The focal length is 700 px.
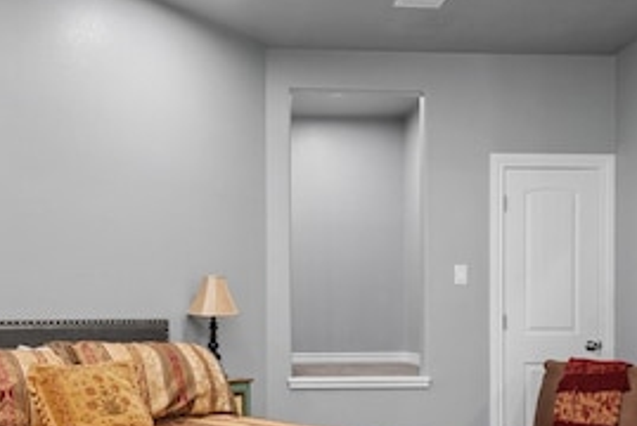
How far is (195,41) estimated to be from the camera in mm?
4154

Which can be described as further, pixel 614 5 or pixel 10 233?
pixel 614 5

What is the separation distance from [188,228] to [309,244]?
263cm

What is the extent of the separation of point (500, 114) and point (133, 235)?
256 centimetres

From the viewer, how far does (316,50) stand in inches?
186

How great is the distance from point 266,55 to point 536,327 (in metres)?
2.48

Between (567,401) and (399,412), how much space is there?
3.33 ft

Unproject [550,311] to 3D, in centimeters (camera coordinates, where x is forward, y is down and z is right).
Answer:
(468, 67, 151)

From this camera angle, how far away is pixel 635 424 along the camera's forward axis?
3803 millimetres

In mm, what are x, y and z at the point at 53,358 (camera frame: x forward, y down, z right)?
(2598, 566, -1032)

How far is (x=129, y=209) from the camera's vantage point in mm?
3632

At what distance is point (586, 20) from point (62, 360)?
3484mm

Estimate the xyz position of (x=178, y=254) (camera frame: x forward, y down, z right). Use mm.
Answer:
(3867, 242, -786)

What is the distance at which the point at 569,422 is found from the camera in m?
3.97

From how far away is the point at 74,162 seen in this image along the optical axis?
3.39m

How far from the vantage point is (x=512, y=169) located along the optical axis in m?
4.79

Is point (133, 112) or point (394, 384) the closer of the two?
point (133, 112)

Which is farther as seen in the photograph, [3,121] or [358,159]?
[358,159]

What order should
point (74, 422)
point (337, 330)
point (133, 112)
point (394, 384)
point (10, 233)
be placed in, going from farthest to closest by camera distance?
point (337, 330)
point (394, 384)
point (133, 112)
point (10, 233)
point (74, 422)

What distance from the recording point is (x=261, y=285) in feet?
14.2

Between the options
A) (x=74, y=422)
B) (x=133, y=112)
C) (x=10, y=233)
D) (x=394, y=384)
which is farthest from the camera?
(x=394, y=384)

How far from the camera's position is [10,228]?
3067 millimetres

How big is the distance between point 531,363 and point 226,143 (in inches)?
95.5
